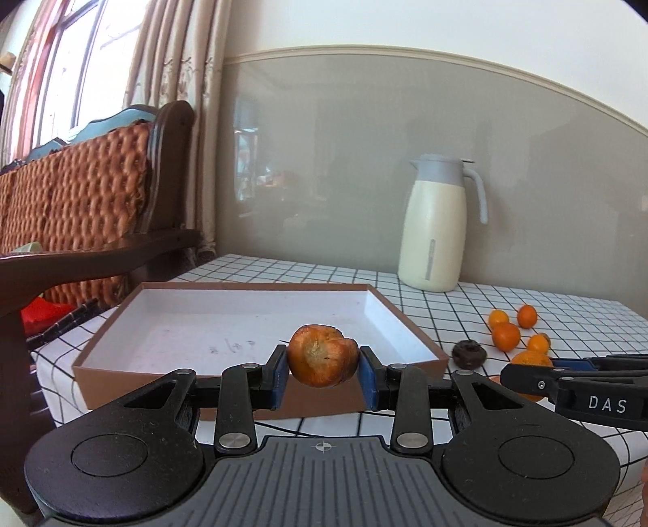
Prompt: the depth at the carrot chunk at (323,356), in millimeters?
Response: 129 mm

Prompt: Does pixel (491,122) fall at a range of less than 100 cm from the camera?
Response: yes

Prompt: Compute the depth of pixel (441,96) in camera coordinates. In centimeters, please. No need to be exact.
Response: 58 cm

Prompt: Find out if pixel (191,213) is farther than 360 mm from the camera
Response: yes

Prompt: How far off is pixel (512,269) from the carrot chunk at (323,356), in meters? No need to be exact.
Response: 0.69 m

